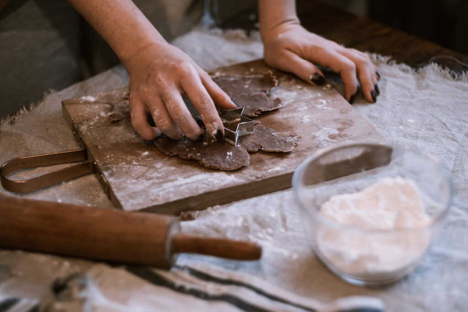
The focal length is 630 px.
**Question:** quick q: the metal cookie cutter seen at (231, 124) farther from cam than the spot at (26, 29)? (Y/N)
**Answer:** N

**Question:** From the camera, how far is the clear glass bowl seen at (361, 242)? Use cm. Digits only.
**Answer:** 56.3

**Question:** What's the camera's distance to the wooden cutting board? Use cm. Digits only.
**Answer:** 69.1

**Question:** Please compare the spot at (182, 13) and the spot at (283, 225) and say which is nearer to the camera.
**Answer:** spot at (283, 225)

**Question:** Depth estimate for the spot at (283, 136), please. Use cm. Digits only.
**Answer:** 74.9

**Question:** In the actual world, the clear glass bowl seen at (361, 242) is how far from the spot at (26, 29)? Use cm. Digits only.
**Answer:** 62.0

